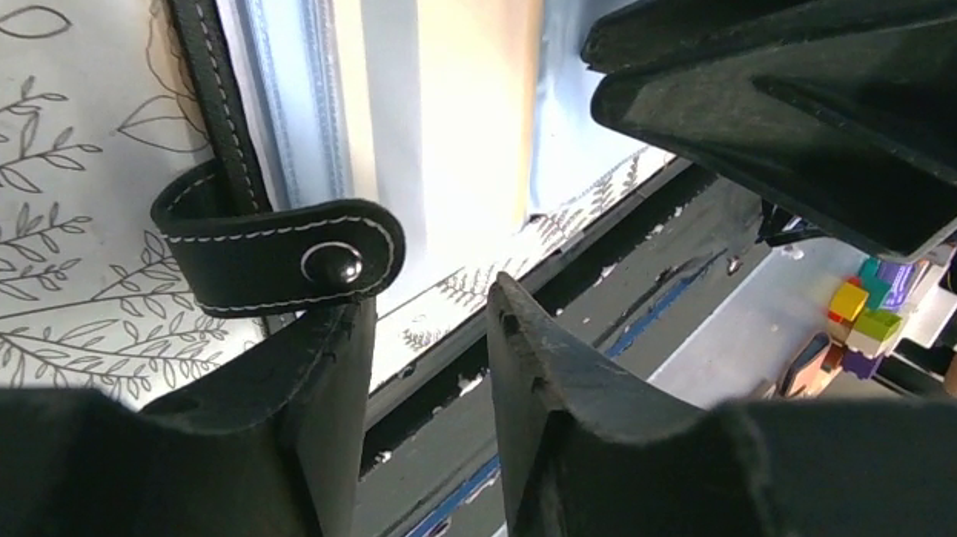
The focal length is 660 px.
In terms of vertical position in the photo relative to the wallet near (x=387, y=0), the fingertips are further down.
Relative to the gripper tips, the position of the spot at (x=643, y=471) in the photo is lower.
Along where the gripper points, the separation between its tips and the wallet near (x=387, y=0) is 2 centimeters.
